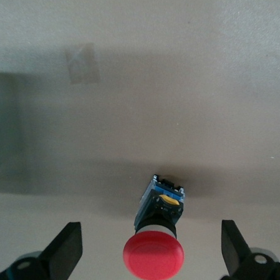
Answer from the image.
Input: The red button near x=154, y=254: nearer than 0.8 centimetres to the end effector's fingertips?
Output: No
